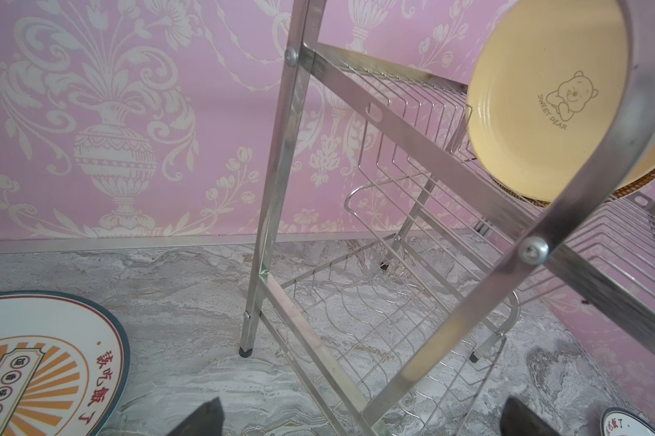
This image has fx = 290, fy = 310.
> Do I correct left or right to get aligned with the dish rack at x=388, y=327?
right
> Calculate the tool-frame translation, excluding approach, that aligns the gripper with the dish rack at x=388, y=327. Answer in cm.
4.7 cm to the right, 24.4 cm down
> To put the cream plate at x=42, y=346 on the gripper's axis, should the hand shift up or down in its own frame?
down
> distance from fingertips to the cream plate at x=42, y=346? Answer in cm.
38.5 cm
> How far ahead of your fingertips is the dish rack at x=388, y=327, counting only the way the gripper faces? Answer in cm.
32.3 cm
